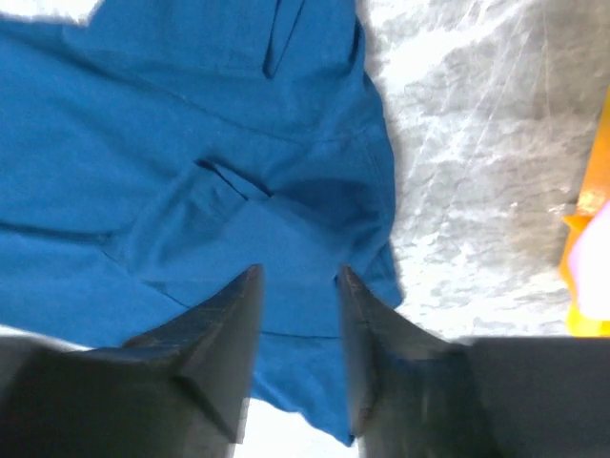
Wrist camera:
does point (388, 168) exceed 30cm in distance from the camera Nope
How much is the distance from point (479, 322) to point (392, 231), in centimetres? Approximately 10.2cm
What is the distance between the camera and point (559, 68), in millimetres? Approximately 205mm
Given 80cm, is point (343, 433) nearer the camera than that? Yep
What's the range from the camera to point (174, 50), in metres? Approximately 0.220m
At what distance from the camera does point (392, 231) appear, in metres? Approximately 0.263m
